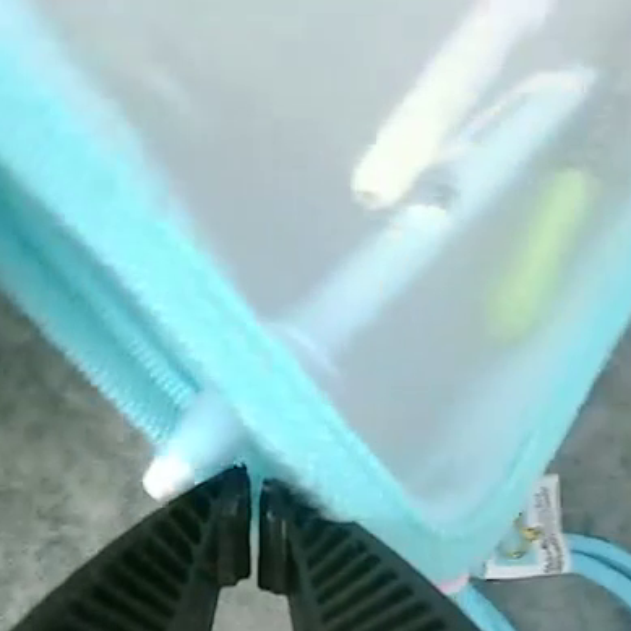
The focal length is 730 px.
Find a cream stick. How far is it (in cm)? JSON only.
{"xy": [437, 103], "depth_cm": 19.4}
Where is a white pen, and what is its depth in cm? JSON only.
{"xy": [429, 232], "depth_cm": 19.4}
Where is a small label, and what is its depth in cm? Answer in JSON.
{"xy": [529, 540], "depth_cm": 21.3}
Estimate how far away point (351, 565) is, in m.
0.105
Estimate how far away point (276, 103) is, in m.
0.188
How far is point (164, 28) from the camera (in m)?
0.183
